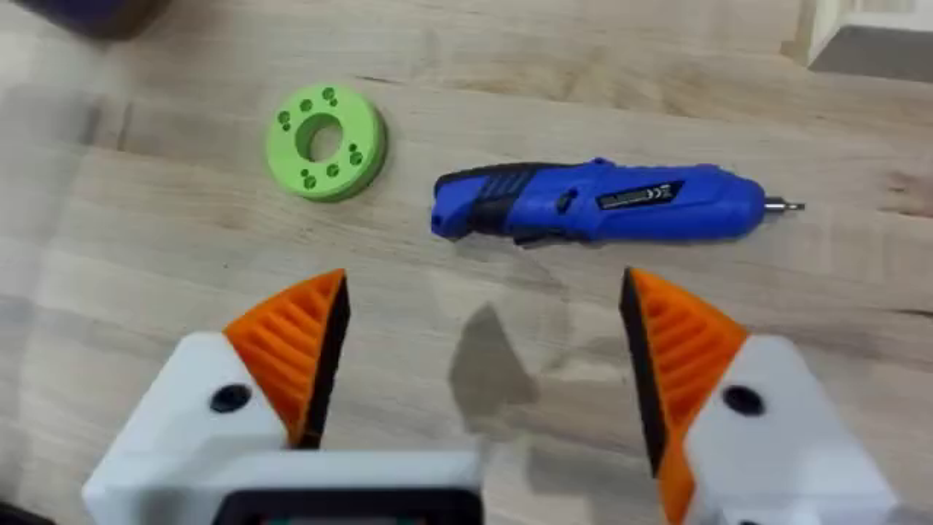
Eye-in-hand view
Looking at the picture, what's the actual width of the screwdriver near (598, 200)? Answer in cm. 4.6
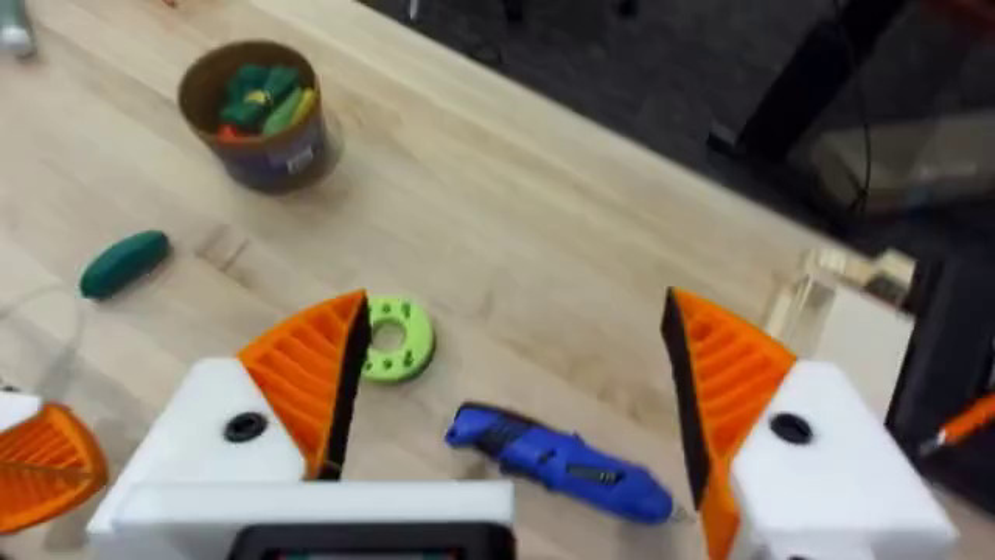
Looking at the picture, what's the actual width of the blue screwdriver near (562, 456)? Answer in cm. 4.9
